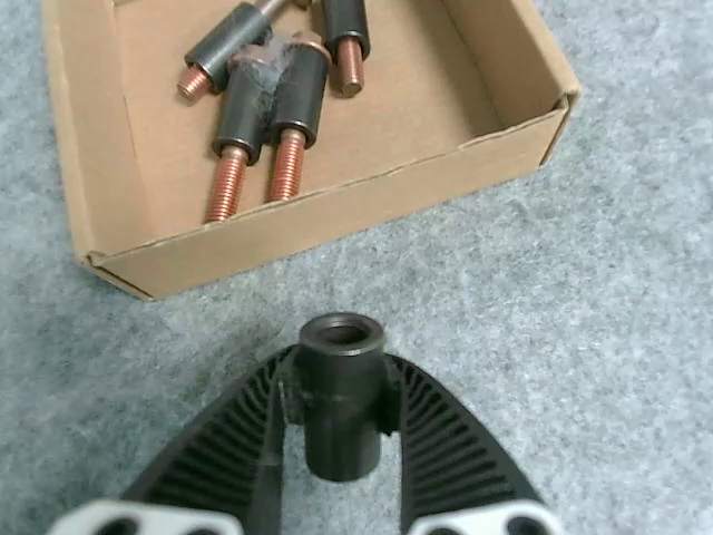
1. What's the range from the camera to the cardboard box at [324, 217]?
160 millimeters
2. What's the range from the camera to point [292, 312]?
169 millimeters
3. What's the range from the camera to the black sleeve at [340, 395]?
113 millimeters
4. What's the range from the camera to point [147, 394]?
163 millimeters
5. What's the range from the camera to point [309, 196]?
146 millimeters
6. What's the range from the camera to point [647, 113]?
185 millimeters
